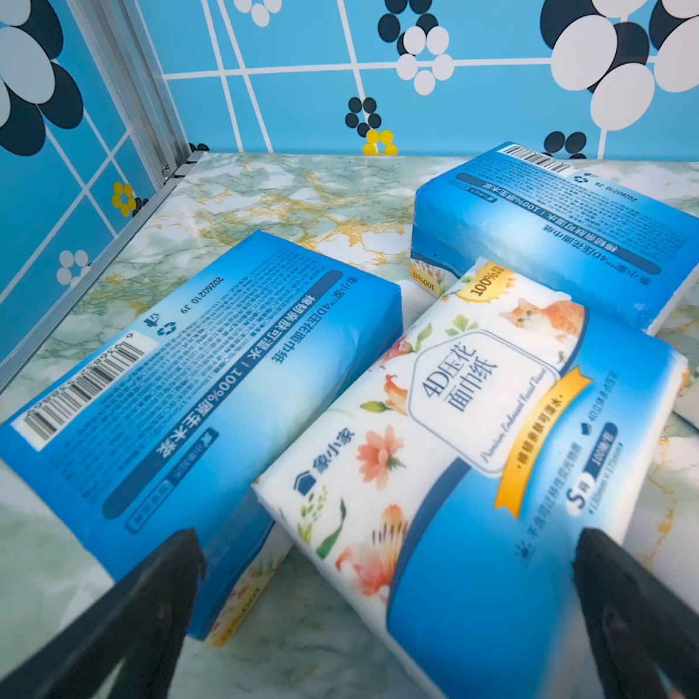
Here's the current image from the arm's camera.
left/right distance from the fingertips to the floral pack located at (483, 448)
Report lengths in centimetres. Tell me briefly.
That's 3.1 cm to the right.
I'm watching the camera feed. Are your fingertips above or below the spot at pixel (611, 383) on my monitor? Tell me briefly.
The fingertips appear below the spot at pixel (611, 383) in the picture.
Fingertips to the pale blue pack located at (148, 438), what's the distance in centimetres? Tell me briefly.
Roughly 8.1 cm.
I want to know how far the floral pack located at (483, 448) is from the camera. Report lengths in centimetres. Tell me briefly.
11.7 cm.
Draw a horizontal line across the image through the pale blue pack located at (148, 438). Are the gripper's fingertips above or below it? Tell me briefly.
In the image, the gripper's fingertips are below the pale blue pack located at (148, 438).
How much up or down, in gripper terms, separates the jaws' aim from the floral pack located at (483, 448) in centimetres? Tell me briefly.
0.6 cm up relative to the gripper axis.
